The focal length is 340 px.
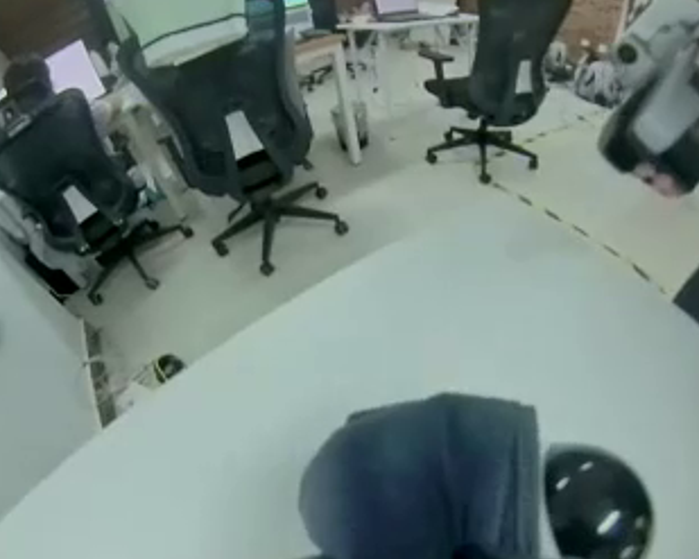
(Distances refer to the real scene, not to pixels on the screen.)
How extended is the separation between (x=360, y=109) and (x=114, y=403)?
2.02 m

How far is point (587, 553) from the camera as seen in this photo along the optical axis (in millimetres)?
71

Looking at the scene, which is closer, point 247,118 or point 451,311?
point 451,311

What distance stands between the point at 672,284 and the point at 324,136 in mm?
2255

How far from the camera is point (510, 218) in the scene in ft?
1.17

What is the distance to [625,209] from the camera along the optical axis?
1517 millimetres

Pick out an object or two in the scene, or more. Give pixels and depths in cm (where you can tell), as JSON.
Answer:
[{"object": "white tabletop", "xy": [340, 320], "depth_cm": 29.9}, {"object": "bunched dark-blue cloth", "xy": [424, 476]}]

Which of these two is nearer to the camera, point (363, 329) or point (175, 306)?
point (363, 329)

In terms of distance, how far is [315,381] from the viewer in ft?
0.85

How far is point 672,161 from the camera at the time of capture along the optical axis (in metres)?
0.19

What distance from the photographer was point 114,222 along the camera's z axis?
5.002 feet

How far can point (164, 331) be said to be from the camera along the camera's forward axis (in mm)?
1454

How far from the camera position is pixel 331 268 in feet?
4.90

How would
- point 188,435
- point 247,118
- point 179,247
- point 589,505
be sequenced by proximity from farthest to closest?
point 179,247
point 247,118
point 188,435
point 589,505

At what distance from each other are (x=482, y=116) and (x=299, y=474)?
1840 millimetres

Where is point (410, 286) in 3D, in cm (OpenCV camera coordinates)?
(5.5, 0.5, 31.1)

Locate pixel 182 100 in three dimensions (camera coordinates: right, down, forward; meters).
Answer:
(-0.547, -0.605, 1.097)

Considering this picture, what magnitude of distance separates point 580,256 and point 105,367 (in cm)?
172.0
